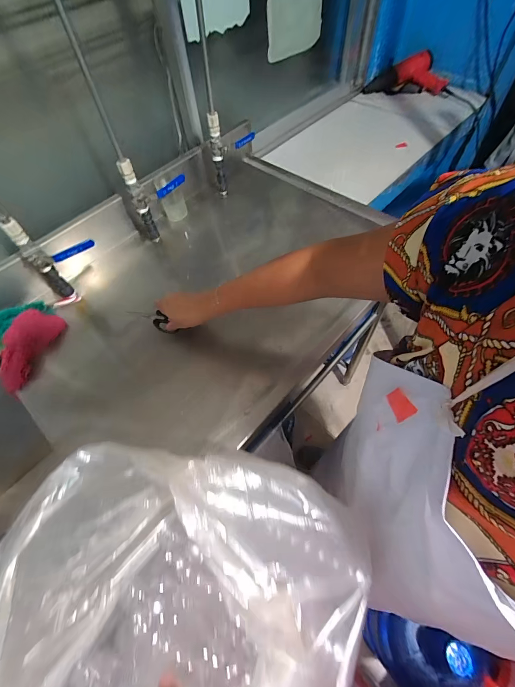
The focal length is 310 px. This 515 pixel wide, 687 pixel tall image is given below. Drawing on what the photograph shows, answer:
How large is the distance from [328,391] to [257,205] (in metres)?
0.94

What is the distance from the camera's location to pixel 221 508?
0.939 feet

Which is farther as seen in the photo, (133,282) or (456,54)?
(456,54)

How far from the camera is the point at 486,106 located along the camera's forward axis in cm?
117.8

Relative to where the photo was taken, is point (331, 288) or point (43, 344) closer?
point (331, 288)

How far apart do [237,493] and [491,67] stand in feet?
5.33

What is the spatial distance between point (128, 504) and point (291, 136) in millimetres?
1181

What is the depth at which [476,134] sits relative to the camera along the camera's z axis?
1.30 meters

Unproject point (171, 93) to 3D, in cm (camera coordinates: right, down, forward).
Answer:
(-21.3, -62.0, 76.6)

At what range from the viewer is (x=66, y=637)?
0.29 meters

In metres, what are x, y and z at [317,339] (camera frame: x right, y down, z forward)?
(0.125, -0.008, 0.647)

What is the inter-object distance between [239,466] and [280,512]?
5.9cm

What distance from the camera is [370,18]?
108.3cm

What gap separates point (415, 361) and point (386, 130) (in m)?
1.30

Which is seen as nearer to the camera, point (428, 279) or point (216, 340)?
point (428, 279)

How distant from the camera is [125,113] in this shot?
80.2cm

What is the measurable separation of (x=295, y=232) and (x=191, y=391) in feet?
1.60

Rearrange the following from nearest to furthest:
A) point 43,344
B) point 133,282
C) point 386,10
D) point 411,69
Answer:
point 43,344
point 133,282
point 386,10
point 411,69

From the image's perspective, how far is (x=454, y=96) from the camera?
1173mm

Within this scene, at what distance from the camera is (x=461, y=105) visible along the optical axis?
116.3cm

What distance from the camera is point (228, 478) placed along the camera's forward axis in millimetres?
303

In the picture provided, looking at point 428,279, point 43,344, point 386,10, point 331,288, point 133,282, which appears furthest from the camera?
point 386,10

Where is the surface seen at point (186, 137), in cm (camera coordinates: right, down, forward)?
(-19.9, -57.9, 86.8)
